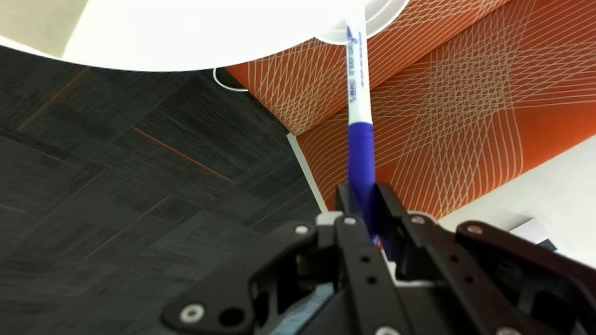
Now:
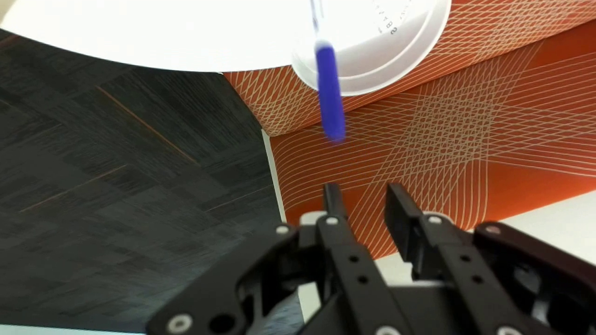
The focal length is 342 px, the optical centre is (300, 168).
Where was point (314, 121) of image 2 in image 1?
[335, 110]
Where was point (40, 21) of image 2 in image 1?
[93, 46]
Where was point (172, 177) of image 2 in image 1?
[213, 199]
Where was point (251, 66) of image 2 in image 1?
[267, 51]
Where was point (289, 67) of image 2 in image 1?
[301, 62]
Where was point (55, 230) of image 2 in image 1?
[118, 271]
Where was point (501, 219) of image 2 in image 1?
[540, 162]
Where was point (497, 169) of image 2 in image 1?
[525, 114]
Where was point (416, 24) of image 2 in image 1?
out of view
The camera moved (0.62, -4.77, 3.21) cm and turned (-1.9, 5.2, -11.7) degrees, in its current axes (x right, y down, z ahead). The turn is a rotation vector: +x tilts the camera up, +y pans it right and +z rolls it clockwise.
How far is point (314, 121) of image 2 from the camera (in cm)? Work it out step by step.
Match in image 1: (335, 110)
Lens distortion: small
Corrected for the turn = (335, 110) rotated by (1.9, -5.2, 11.7) degrees = (316, 104)
Shift in y = 104 - 121 = -17 px
Pixels from centre = 104 - 168 = -64 px
Depth = (focal length × move down - pixels from centre × move ahead) / shift = (342 × (-4.77) - (-64) × 3.21) / (-17) = (-1631.34 - (-205.44)) / (-17) = -1425.9 / (-17) = 83.9 cm
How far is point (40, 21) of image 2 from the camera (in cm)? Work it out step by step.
Match in image 1: (93, 46)
Lens distortion: small
Corrected for the turn = (93, 46) rotated by (1.9, -5.2, 11.7) degrees = (78, -21)
Shift in y = -21 - 21 = -42 px
Pixels from centre = -21 - 168 = -189 px
Depth = (focal length × move down - pixels from centre × move ahead) / shift = (342 × (-4.77) - (-189) × 3.21) / (-42) = (-1631.34 - (-606.69)) / (-42) = -1024.65 / (-42) = 24.4 cm
